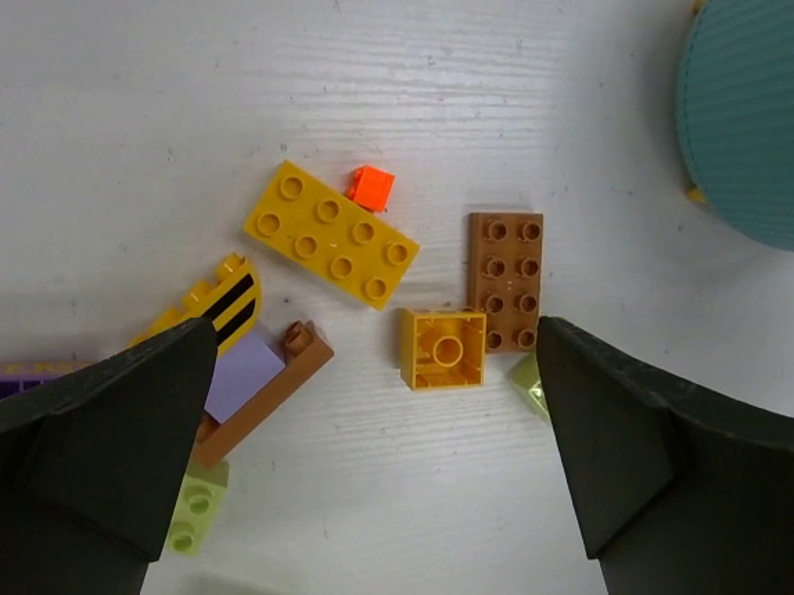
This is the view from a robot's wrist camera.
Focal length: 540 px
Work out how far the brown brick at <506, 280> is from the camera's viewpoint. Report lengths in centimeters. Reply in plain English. Seen from the camera, the brown brick at <506, 280> lies at a depth of 24.1 cm.
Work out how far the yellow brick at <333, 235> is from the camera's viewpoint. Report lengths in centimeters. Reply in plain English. Seen from the camera, the yellow brick at <333, 235> lies at a depth of 21.1 cm.
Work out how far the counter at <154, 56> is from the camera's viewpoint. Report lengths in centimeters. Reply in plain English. Seen from the camera, the counter at <154, 56> lies at a depth of 20.5 cm.
